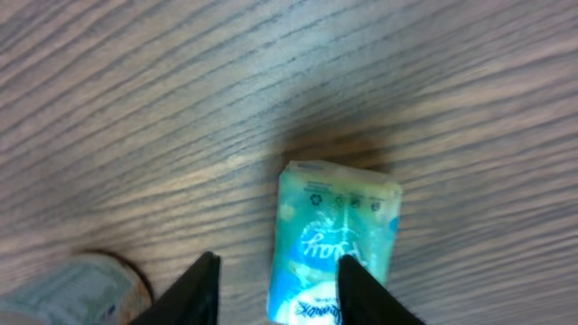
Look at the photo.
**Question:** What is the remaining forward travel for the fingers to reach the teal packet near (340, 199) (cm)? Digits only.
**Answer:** 2.5

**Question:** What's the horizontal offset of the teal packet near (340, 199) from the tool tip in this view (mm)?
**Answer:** 21 to the right

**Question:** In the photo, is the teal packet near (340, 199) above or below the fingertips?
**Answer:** above

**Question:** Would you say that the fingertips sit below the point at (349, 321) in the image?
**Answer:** no

